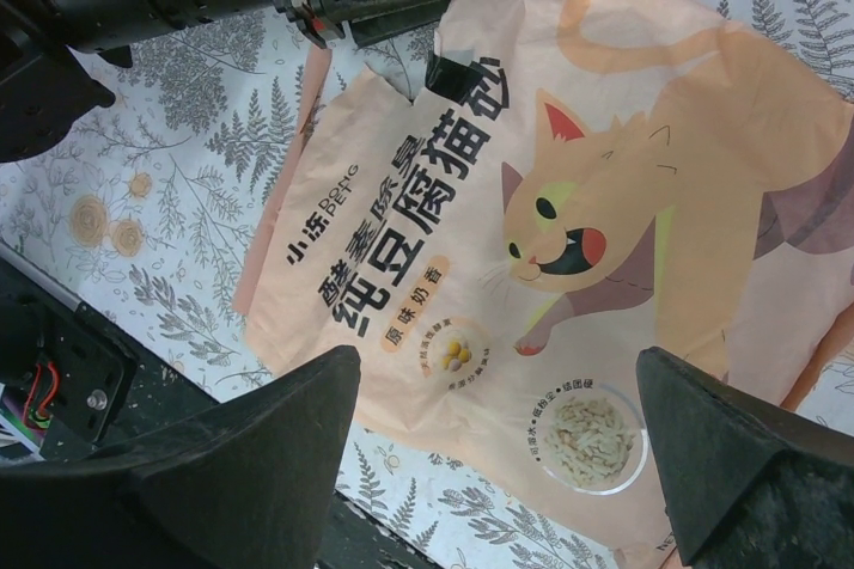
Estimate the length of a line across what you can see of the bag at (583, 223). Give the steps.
Real size ~ 28.7 cm
Edges: (347, 91), (815, 352)
Size in pixels = sqrt((815 - 347)**2 + (352 - 91)**2) = 536 px
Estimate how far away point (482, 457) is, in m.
0.26
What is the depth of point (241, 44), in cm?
34.2
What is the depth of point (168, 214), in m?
0.36
